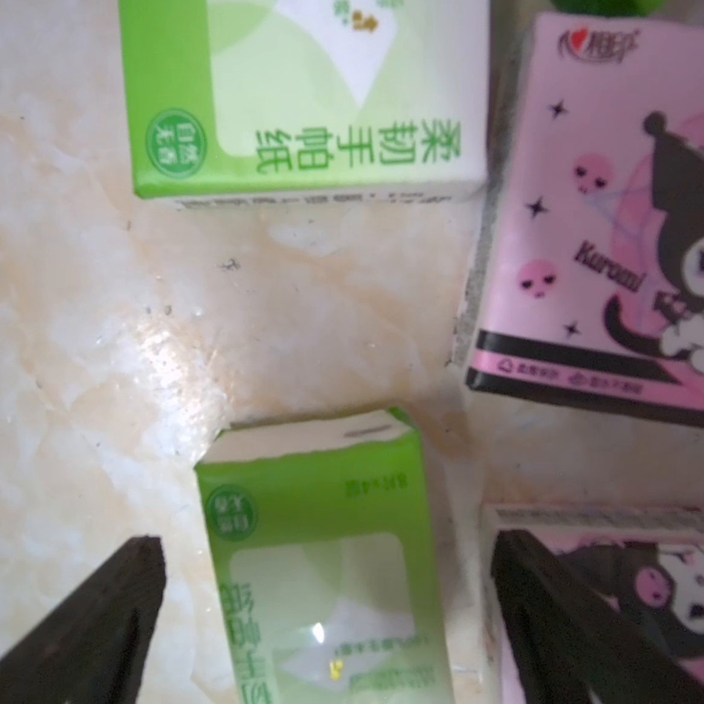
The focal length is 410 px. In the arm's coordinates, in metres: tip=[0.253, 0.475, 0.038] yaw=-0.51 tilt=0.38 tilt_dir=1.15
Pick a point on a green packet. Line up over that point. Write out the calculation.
Green packet: pixel (322, 582)
Where the gripper would land: (322, 569)
Gap right in the picture ≈ 0.000 m
Gap up in the picture ≈ 0.000 m
Picture right, in the arm's axes = (cos(yaw), sin(yaw)) = (cos(-0.51), sin(-0.51)) = (0.873, -0.488)
Picture up, in the arm's axes = (-sin(yaw), cos(yaw)) = (0.488, 0.873)
Move = gap right · picture right + gap up · picture up = 0.000 · (0.873, -0.488) + 0.000 · (0.488, 0.873) = (0.000, 0.000) m
Target = tip + move = (0.253, 0.475) + (0.000, 0.000) = (0.253, 0.475) m
Length of the move = √(0.000² + 0.000²) = 0.000 m
Lined up before moving (within 0.02 m)? 0.000 < 0.02, so yes
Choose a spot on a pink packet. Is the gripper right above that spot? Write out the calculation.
Pink packet: pixel (680, 594)
Where the gripper would land: (322, 569)
Gap right in the picture ≈ 0.082 m
Gap up in the picture ≈ -0.003 m
Picture right, in the arm's axes = (cos(yaw), sin(yaw)) = (cos(-0.51), sin(-0.51)) = (0.873, -0.488)
Picture up, in the arm's axes = (-sin(yaw), cos(yaw)) = (0.488, 0.873)
Move = gap right · picture right + gap up · picture up = 0.082 · (0.873, -0.488) + (-0.003) · (0.488, 0.873) = (0.070, -0.043) m
Target = tip + move = (0.253, 0.475) + (0.070, -0.043) = (0.323, 0.432) m
Length of the move = √(0.070² + (-0.043)²) = 0.082 m
Lined up (within 0.02 m)? 0.082 ≥ 0.02, so no
